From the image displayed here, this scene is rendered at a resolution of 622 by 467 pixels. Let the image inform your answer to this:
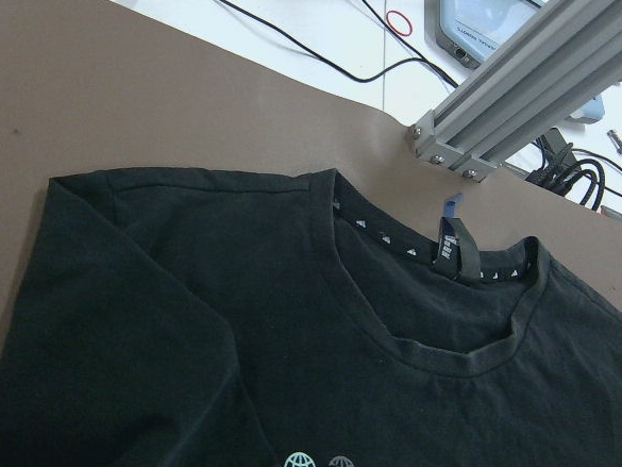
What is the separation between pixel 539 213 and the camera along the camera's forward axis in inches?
16.81

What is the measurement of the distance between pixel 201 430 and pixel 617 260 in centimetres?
40.7

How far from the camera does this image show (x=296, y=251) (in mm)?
293

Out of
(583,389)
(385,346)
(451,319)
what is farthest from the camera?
(583,389)

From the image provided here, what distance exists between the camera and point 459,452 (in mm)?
288

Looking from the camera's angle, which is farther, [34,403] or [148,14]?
[148,14]

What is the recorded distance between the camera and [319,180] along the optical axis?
0.317m

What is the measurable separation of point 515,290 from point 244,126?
23.0cm

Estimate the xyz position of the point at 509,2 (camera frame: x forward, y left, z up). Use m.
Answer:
(0.756, -0.307, 0.357)

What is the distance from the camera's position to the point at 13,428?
0.194m

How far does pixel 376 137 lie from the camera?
14.62 inches

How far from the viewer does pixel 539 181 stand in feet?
1.835

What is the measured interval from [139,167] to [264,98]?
0.109 m

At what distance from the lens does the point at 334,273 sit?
296 mm

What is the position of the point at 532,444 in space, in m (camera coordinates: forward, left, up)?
(0.315, -0.142, -0.135)

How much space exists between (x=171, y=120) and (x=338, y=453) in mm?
211

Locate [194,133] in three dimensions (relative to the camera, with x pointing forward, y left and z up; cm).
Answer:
(30.2, 7.1, 6.1)

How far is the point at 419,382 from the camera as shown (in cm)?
29.4

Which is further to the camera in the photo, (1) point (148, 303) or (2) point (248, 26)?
(2) point (248, 26)

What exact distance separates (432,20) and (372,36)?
133mm

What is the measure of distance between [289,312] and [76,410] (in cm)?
11.5

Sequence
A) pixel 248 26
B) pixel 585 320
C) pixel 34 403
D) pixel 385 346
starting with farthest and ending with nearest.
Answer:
1. pixel 248 26
2. pixel 585 320
3. pixel 385 346
4. pixel 34 403

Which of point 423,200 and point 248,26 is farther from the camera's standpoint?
point 248,26
